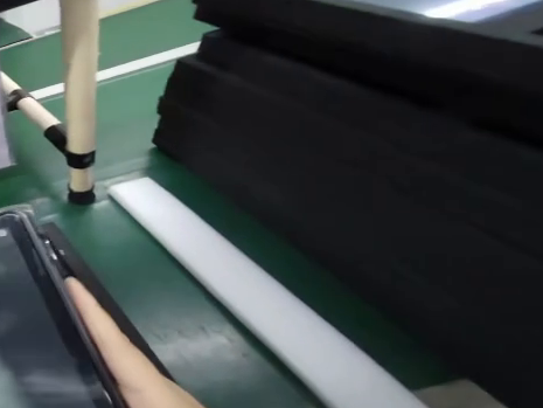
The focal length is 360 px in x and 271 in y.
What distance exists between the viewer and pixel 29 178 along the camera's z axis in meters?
0.556

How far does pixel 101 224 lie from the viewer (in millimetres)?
519

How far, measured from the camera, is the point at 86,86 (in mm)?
329

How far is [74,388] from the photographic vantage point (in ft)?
0.653

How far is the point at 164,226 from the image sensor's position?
1.640 ft

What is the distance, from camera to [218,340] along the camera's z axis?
1.501ft
